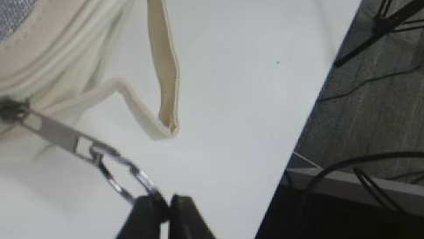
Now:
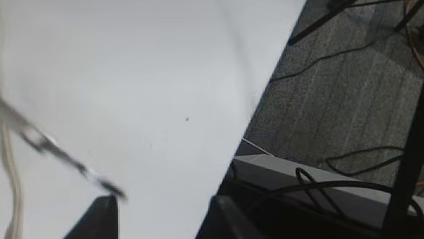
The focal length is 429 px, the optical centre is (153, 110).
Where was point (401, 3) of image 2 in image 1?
out of view
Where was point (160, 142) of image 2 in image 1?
[252, 81]
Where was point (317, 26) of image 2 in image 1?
[363, 49]
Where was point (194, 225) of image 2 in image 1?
[283, 151]
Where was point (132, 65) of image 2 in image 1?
[227, 19]
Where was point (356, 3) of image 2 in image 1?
[401, 28]
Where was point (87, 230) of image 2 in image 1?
on the gripper
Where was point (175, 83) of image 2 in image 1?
[263, 35]
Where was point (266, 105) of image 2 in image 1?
[314, 124]
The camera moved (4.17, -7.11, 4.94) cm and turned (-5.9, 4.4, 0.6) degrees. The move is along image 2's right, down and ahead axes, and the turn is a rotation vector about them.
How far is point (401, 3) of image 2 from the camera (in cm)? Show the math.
Match in image 1: out of view, so can't triangulate
Depth ≈ 126.6 cm
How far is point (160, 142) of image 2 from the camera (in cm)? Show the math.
Match in image 1: (252, 81)
Lens distortion: small
Without the rotation = (252, 81) rotated by (5.9, -4.4, -0.6) degrees = (218, 36)
Shift in y = 36 - 142 = -106 px
Pixels from centre = 36 - 110 = -74 px
Depth = (focal length * move down - pixels from centre * move ahead) / shift = (429 * (-7.11) - (-74) * 4.94) / (-106) = (-3050.19 - (-365.56)) / (-106) = -2684.63 / (-106) = 25.3 cm
